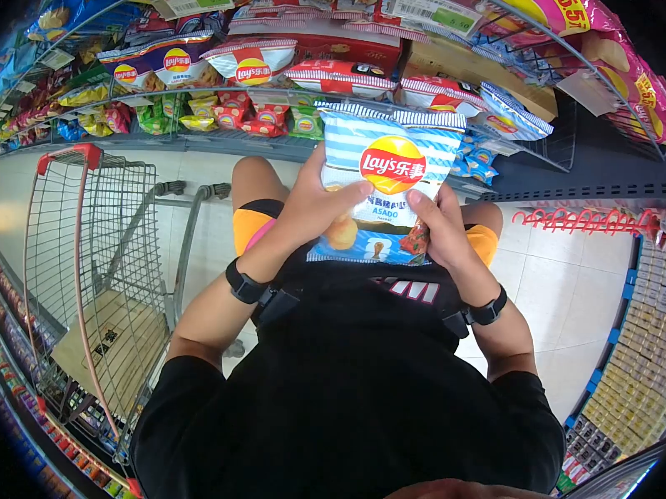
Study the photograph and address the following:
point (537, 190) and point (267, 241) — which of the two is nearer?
point (267, 241)

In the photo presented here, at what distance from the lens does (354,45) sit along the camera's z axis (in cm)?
37.7

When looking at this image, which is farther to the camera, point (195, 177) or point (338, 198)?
point (195, 177)

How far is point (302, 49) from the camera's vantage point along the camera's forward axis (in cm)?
41.7

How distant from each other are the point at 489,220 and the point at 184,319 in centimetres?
62.9

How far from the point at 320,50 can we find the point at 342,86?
7.44 inches

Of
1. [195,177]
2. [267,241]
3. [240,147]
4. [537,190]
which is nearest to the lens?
[267,241]

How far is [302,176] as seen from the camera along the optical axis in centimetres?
28.1

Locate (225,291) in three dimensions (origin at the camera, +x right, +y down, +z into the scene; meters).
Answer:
(-0.136, 0.055, 0.303)

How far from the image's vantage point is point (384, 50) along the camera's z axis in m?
0.375

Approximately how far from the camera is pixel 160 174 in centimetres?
94.9

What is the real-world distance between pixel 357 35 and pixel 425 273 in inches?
19.51

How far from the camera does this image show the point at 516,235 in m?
0.963

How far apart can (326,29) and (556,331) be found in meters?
1.656

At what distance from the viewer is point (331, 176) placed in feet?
0.885

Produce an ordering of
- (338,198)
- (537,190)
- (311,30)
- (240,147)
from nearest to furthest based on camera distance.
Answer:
(338,198)
(311,30)
(537,190)
(240,147)

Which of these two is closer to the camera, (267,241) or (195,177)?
(267,241)

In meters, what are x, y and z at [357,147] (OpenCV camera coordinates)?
(0.024, -0.101, 0.239)

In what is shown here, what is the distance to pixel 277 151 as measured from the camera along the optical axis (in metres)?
0.773

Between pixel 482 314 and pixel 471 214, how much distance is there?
31.1 cm

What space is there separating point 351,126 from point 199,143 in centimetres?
80.1

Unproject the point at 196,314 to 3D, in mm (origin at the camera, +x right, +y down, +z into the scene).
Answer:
(-179, 89, 297)

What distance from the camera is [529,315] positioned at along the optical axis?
1.009 meters
